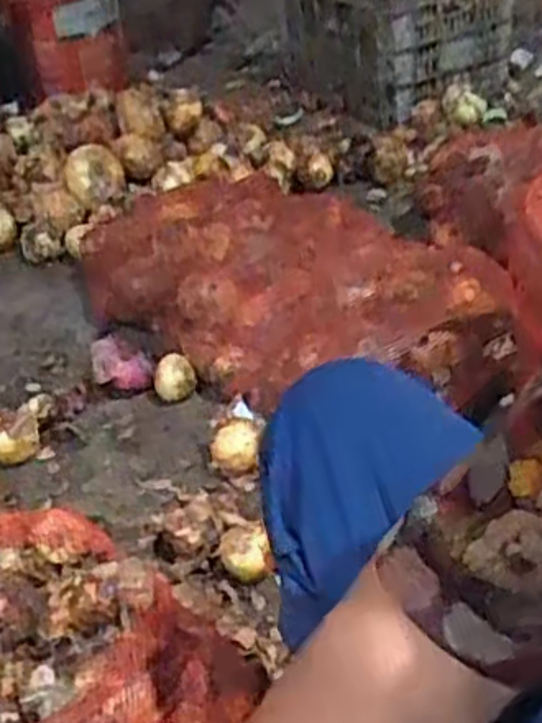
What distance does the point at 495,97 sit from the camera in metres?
1.948

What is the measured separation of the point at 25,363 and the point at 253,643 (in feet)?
2.279

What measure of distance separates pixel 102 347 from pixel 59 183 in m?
0.492

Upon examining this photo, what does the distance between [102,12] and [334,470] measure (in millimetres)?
1712

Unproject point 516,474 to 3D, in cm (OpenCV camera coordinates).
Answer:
(8.5, 3.9, 32.1)

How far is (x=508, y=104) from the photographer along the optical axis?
6.510ft

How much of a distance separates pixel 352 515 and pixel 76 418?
732 mm

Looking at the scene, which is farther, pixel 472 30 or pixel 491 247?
pixel 472 30

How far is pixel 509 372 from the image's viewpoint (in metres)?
1.163

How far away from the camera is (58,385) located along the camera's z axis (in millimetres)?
1347

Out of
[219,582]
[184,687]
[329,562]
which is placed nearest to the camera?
[329,562]

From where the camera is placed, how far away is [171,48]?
7.500 ft

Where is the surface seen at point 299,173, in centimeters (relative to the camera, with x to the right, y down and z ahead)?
(5.1, -33.4, 169.2)

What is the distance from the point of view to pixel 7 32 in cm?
228.9

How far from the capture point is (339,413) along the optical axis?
0.596 meters

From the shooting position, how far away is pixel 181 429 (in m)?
1.236

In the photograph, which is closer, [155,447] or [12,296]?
[155,447]

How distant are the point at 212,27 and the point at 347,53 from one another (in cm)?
40.1

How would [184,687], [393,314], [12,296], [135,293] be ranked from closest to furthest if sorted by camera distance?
[184,687], [393,314], [135,293], [12,296]

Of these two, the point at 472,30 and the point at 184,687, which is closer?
the point at 184,687

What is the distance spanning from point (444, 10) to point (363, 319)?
922 millimetres

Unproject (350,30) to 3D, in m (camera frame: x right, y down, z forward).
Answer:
(0.154, -0.643, 1.876)

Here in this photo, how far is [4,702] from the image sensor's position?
2.502 feet
